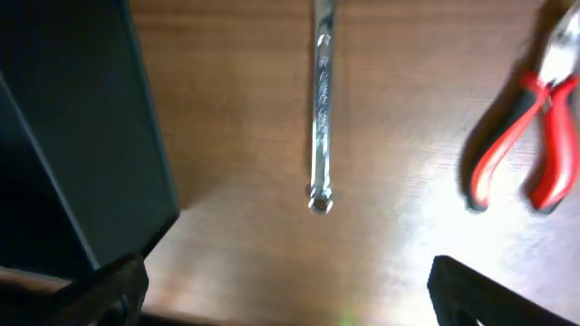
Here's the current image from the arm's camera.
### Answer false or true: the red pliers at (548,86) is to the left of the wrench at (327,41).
false

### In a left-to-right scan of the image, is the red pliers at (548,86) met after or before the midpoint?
after

